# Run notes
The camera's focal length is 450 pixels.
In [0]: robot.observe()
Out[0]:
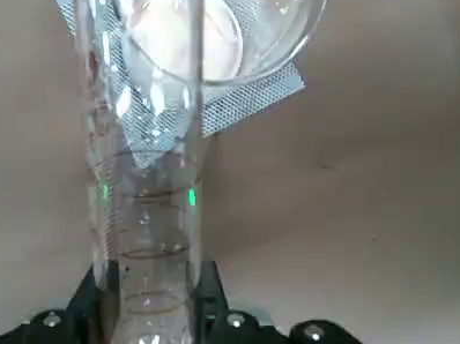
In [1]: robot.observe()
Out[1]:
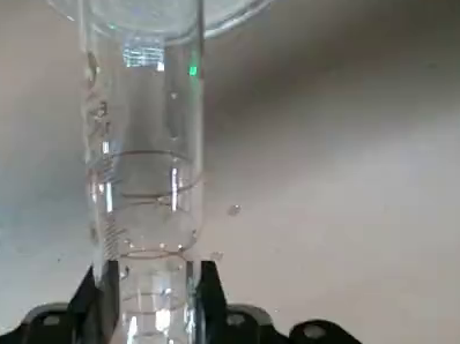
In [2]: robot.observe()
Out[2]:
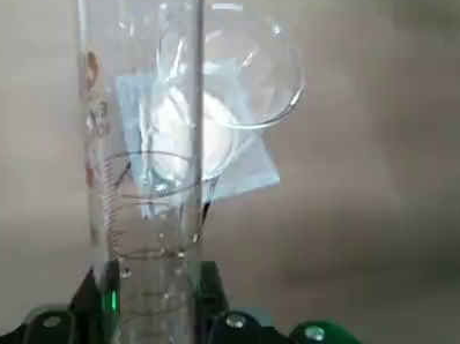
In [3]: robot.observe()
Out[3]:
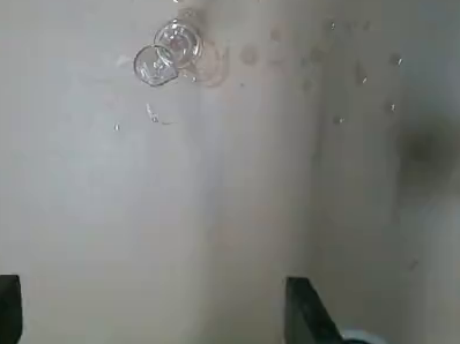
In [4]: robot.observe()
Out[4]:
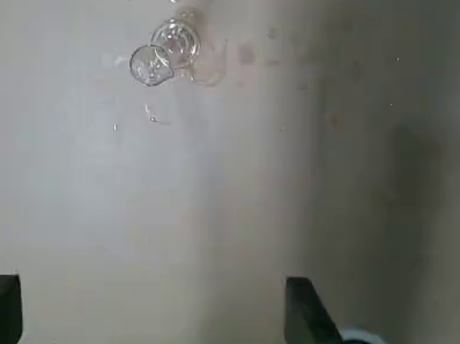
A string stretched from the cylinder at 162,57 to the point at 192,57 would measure 3.7 cm.
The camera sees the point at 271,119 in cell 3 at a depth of 57.9 cm.
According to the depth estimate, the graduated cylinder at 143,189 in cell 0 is 10.7 cm from the camera.
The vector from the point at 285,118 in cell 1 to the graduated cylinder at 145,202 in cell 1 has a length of 30.0 cm.
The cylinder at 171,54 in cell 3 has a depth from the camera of 54.4 cm.
